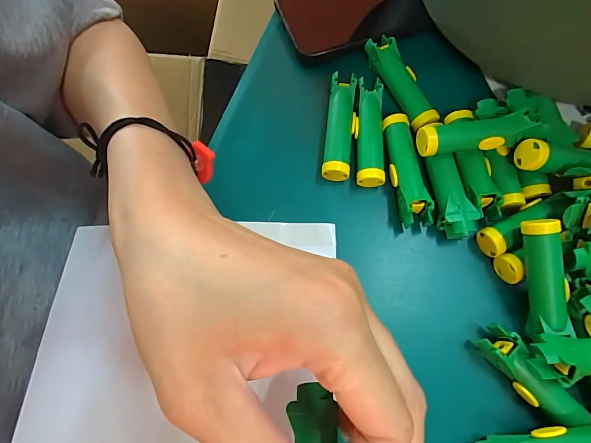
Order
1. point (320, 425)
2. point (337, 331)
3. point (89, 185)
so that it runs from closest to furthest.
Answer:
point (337, 331) → point (320, 425) → point (89, 185)

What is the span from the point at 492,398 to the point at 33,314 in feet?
1.04

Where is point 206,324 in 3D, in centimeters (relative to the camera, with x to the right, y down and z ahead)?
(-2.7, 3.1, 10.9)

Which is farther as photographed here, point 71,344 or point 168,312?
point 71,344

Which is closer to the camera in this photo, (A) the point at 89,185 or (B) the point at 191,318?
(B) the point at 191,318

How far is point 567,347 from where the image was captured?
193 mm

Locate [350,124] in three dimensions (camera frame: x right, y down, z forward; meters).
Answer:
(0.040, -0.071, 0.263)

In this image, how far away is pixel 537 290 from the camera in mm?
222

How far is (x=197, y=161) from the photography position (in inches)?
8.22

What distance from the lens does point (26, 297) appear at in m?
0.26

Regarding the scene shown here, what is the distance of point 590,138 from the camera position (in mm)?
252

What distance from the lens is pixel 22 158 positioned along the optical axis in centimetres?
24.6

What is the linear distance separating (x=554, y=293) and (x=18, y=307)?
14.06 inches

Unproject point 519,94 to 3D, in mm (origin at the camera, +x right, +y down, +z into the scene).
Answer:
(161, -91, 259)

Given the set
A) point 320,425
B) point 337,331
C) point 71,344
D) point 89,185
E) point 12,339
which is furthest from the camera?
point 89,185

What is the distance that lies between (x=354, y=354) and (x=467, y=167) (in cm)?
18.9

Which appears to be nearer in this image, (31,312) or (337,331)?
(337,331)

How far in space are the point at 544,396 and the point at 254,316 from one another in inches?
7.64

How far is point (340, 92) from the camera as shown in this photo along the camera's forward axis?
26.1 centimetres

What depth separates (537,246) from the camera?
0.739 feet

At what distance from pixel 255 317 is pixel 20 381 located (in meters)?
0.25

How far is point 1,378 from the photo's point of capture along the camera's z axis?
247 millimetres

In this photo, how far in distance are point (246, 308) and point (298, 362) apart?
0.02m
